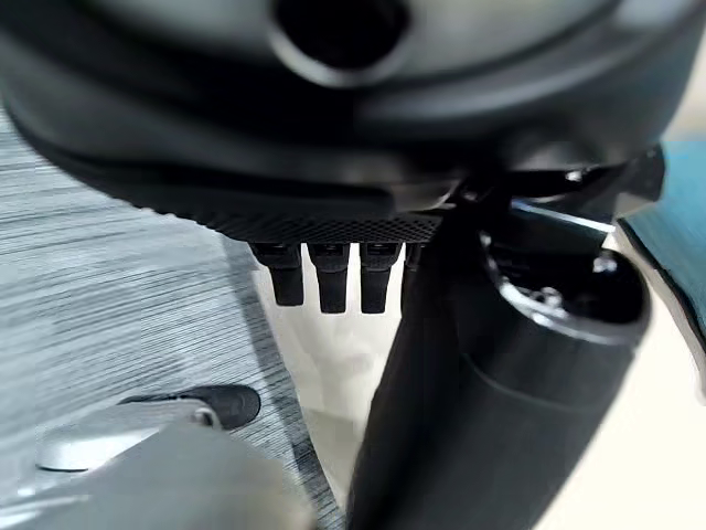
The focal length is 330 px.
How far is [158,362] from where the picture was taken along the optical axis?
558mm

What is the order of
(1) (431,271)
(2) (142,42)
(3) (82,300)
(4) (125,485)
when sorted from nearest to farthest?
(2) (142,42), (1) (431,271), (4) (125,485), (3) (82,300)

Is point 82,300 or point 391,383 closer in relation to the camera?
point 391,383

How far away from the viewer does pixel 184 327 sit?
0.586 meters

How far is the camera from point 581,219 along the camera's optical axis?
0.061 m

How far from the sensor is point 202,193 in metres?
0.065

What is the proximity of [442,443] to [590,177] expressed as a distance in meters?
0.059

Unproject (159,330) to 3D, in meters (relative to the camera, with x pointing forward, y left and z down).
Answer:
(0.576, 0.361, 0.091)

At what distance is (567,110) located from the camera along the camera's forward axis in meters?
0.052

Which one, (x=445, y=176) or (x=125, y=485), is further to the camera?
(x=125, y=485)

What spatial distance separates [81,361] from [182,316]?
6.28 inches

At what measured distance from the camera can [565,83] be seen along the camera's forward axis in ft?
0.164

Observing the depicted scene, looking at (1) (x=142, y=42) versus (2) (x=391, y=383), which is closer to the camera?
(1) (x=142, y=42)

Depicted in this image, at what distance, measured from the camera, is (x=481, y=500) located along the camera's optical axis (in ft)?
0.234

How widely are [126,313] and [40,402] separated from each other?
16.9cm

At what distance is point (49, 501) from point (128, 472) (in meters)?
0.026

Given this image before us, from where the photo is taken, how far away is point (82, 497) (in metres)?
0.119

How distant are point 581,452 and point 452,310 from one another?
39 millimetres

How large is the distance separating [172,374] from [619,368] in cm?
63.6

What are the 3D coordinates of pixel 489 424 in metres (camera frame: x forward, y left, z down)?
(0.063, -0.023, 0.028)

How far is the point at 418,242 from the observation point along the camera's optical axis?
9.2 cm

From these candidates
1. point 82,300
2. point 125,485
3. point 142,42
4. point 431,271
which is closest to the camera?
point 142,42

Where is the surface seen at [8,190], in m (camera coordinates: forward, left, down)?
(0.562, 0.618, -0.150)
